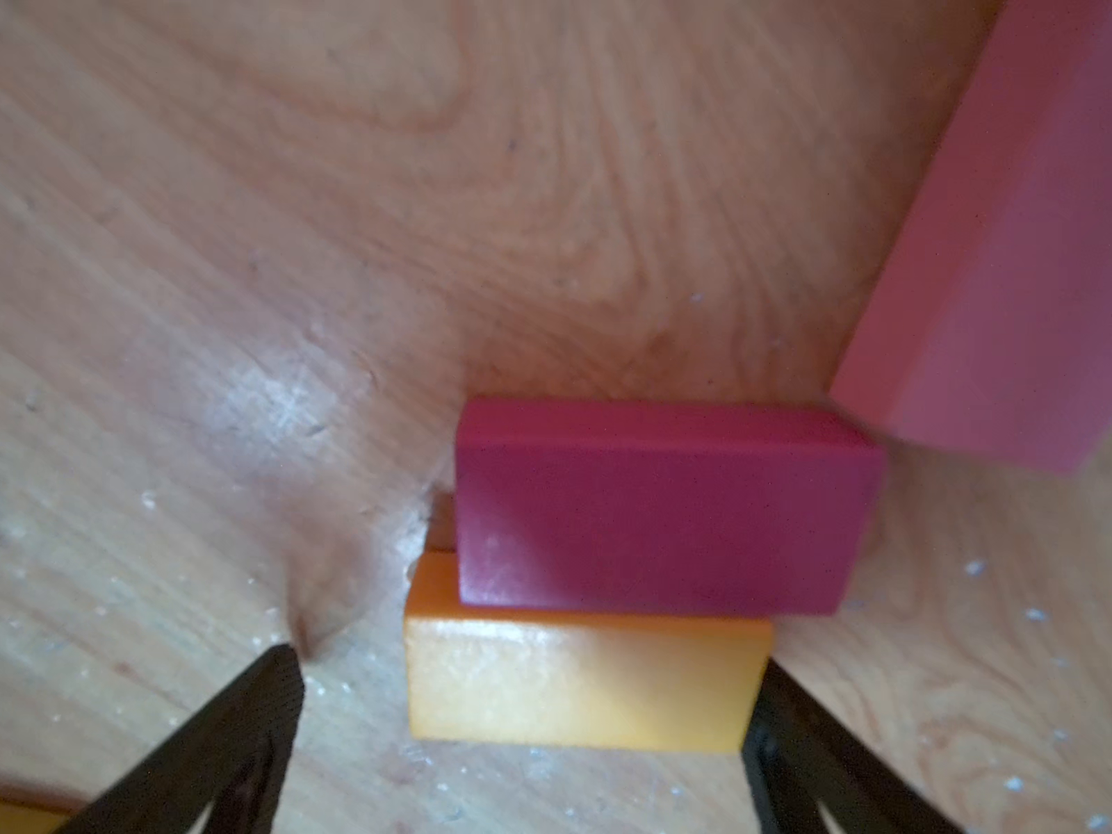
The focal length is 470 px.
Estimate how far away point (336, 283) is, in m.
0.072
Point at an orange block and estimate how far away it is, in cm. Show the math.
Position in the image: (580, 686)
Edge pixels: (405, 639), (751, 713)
Size in the image = sqrt((751 - 405)^2 + (713 - 639)^2) = 354 px
Real size: about 6.1 cm
Distance = focal length * real size / size in the image = 470 * 6.1 / 354 = 8.1 cm
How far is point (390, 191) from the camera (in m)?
0.067
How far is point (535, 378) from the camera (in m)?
0.076
